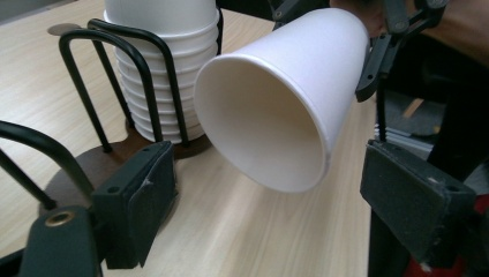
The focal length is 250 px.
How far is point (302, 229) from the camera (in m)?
0.221
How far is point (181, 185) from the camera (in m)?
0.237
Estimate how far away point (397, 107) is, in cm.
152.9
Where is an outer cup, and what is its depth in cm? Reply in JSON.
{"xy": [258, 139], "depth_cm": 16.7}
